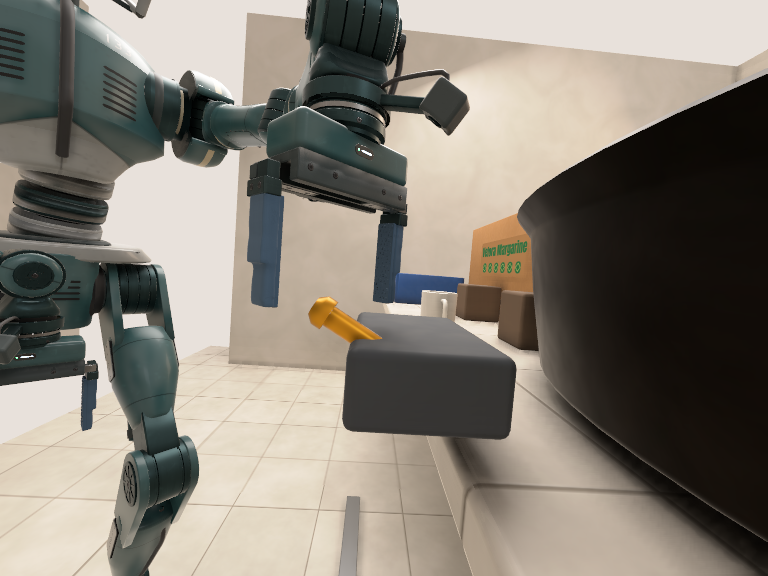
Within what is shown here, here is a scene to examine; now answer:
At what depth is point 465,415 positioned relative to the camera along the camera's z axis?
22.2 cm

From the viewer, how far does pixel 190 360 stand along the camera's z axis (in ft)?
8.825

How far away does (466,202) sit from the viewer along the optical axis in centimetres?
268.9

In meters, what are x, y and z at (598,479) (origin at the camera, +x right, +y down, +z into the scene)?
(0.161, 0.144, 0.243)

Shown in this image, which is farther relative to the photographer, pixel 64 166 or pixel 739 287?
pixel 64 166

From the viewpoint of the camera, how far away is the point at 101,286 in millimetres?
658

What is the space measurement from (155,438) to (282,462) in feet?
3.093

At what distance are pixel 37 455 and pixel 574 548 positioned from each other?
1.989 metres

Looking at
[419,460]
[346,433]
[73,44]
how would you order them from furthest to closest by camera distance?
[346,433] → [419,460] → [73,44]

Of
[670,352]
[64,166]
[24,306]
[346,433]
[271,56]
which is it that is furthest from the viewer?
[271,56]

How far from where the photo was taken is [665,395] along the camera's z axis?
7.94 inches

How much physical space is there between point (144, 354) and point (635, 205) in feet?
2.586

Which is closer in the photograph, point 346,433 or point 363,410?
point 363,410

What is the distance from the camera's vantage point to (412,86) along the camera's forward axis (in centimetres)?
262.0

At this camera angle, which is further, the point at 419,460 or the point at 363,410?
the point at 419,460

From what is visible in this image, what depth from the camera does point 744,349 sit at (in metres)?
0.158

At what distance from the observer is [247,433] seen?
1.623m

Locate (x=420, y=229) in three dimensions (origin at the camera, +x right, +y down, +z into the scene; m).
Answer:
(0.303, -0.485, 2.686)

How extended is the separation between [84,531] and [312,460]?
749 millimetres

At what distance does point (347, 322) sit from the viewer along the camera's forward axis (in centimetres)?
24.8

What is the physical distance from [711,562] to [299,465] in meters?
1.472

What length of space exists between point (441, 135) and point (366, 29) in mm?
2684

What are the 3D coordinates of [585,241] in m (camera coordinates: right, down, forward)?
(0.165, -0.038, 0.266)
